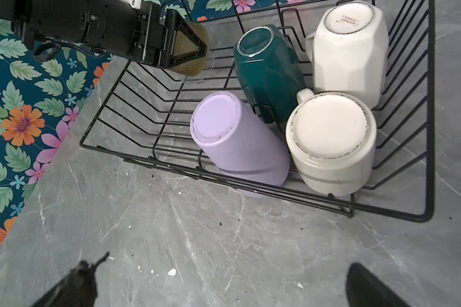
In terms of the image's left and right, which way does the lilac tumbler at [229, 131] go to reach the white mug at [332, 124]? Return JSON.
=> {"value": "right"}
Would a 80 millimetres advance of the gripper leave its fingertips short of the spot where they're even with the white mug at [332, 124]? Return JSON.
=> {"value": true}
